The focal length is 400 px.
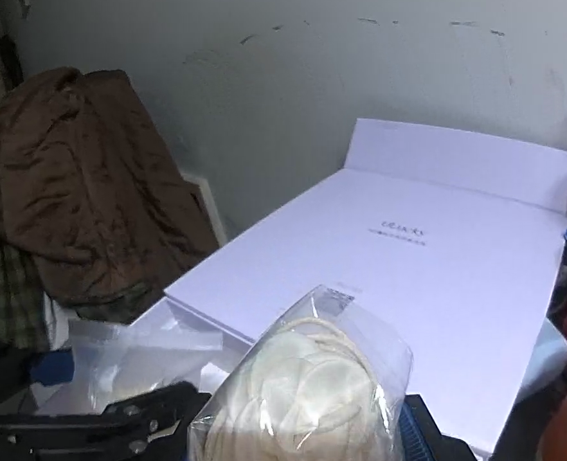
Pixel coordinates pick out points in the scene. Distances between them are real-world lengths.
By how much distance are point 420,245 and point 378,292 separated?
5.5 centimetres

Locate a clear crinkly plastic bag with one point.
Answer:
[310,431]

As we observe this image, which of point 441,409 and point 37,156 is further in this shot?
point 37,156

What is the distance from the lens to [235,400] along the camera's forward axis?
0.10m

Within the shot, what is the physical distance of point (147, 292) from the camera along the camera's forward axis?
712 mm

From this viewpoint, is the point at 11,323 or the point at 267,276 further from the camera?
the point at 11,323

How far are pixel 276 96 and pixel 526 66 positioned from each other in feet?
1.09

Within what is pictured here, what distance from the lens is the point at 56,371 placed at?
178 mm

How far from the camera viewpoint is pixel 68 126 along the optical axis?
626 millimetres

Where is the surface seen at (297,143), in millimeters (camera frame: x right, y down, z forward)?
(18, -120, 539)

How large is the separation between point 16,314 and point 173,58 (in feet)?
1.75

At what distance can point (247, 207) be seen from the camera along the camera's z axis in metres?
0.73

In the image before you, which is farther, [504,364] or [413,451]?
[504,364]

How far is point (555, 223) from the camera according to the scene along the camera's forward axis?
0.818 ft

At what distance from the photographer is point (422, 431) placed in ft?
0.28

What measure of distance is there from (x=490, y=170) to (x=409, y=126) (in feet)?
0.29

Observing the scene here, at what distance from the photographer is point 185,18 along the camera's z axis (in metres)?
0.58

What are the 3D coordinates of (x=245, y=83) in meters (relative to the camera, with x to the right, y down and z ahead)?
(-0.058, -0.218, 0.556)
